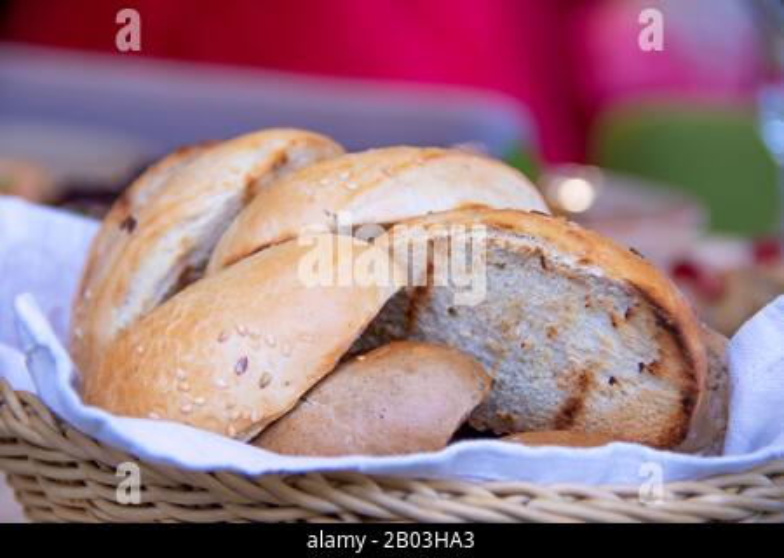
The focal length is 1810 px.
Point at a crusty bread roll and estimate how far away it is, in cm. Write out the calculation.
Position in the image: (558, 328)
Edge pixels: (380, 241), (701, 391)
Apparent size = √((701 − 380)² + (391 − 241)²) = 354 px
True size ≈ 11.0 cm
Distance from the camera = focal length × true size / apparent size = 1810 × 11.0 / 354 = 56.2 cm
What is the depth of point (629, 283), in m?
0.546
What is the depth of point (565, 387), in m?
0.575
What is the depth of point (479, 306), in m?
0.568
